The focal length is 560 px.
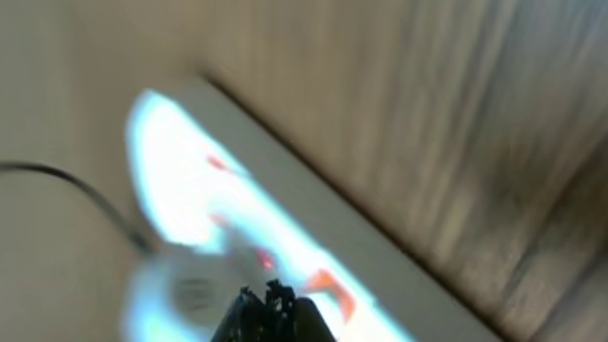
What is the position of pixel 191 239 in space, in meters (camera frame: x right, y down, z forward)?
(-0.038, 0.023, 0.191)

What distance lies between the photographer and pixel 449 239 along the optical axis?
0.432 feet

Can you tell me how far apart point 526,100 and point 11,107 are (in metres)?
0.452

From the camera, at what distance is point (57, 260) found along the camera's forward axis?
0.596 meters

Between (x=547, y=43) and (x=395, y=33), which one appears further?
(x=395, y=33)

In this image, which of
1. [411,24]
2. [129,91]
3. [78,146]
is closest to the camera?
[411,24]

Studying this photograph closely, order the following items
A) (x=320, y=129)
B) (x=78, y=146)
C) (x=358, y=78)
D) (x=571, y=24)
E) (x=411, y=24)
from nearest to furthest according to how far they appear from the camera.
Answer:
(x=571, y=24) < (x=411, y=24) < (x=358, y=78) < (x=320, y=129) < (x=78, y=146)

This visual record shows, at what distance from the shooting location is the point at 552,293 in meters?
0.114

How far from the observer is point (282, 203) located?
0.155 metres

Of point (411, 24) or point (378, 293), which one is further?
point (378, 293)

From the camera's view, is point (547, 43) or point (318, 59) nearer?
point (547, 43)

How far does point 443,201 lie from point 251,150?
66mm

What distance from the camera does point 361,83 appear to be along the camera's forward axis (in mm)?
133

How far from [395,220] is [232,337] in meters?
0.076

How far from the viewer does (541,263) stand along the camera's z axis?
0.370 ft

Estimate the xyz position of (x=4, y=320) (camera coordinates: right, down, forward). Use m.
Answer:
(-0.325, 0.161, 0.606)

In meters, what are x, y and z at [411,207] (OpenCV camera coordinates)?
(0.026, 0.008, 0.137)

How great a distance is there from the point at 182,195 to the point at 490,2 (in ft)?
0.400

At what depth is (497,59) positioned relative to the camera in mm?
101

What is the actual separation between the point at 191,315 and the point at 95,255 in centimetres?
44.8

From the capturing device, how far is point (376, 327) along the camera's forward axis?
0.132 metres

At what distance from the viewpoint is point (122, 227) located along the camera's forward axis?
40.4cm

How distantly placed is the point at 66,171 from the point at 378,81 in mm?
445
